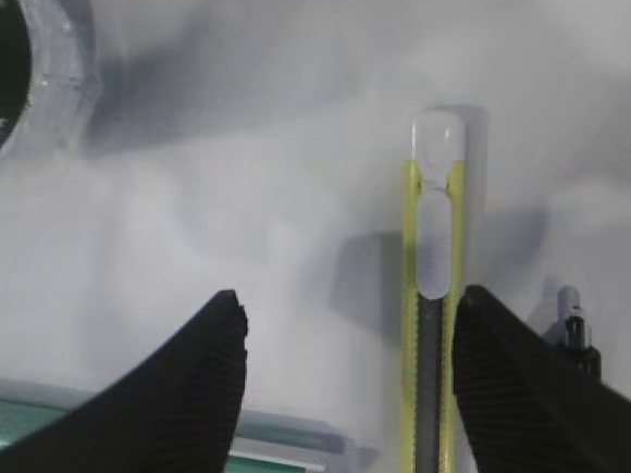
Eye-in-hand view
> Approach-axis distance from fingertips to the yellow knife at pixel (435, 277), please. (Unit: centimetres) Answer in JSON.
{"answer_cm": 1.6}
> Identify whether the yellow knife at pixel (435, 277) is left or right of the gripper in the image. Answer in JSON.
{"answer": "right"}
